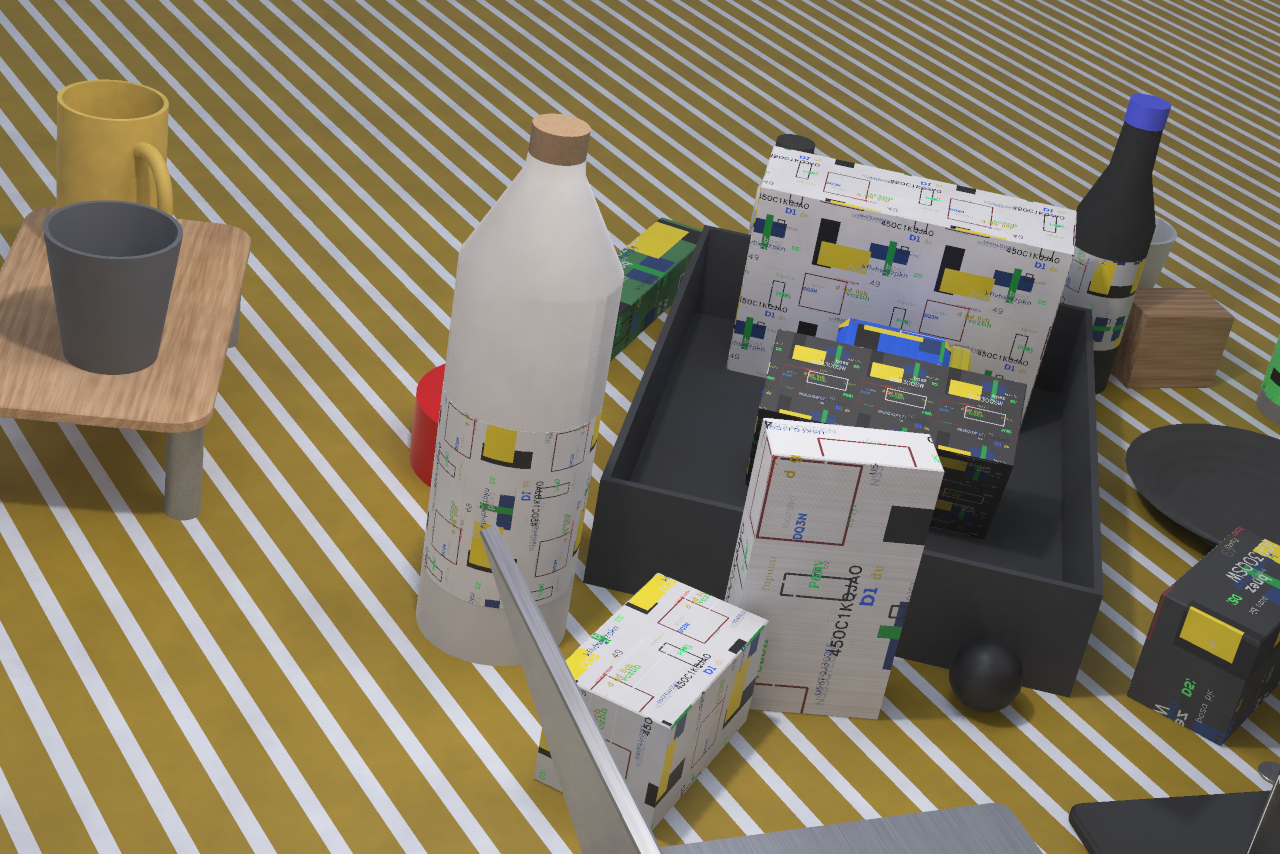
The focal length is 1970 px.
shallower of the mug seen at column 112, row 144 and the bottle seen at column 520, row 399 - the bottle
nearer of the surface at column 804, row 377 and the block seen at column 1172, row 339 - the surface at column 804, row 377
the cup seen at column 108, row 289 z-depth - 1.1 metres
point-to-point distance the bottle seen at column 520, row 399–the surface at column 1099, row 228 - 0.6 metres
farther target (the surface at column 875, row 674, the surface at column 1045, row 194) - the surface at column 1045, row 194
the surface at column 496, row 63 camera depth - 2.0 metres
